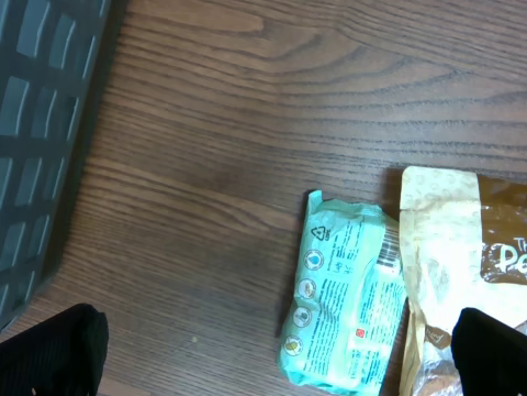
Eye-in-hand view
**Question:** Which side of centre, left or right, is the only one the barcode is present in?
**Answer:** Right

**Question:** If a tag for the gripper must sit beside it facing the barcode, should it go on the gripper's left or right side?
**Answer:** Right

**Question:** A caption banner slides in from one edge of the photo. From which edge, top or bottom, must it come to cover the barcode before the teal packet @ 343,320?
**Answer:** Top

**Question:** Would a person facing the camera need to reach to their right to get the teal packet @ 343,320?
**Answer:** No

